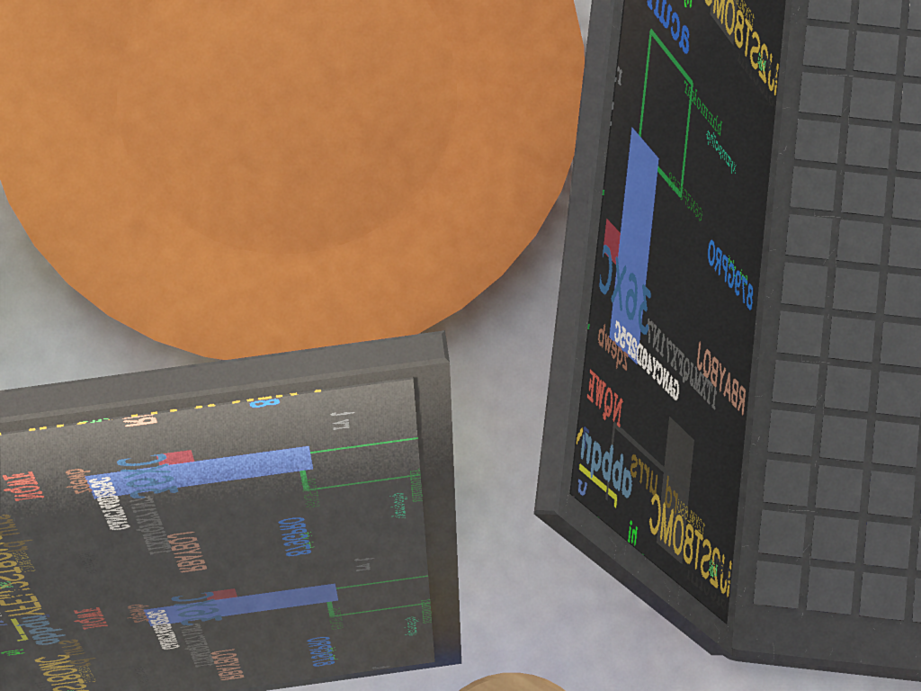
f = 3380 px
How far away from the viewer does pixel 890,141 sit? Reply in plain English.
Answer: Depth: 1.26 m.
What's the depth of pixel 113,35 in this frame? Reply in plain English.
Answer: I'd say 1.28 m.
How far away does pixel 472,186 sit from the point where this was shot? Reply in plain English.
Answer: Somewhere near 1.26 m.
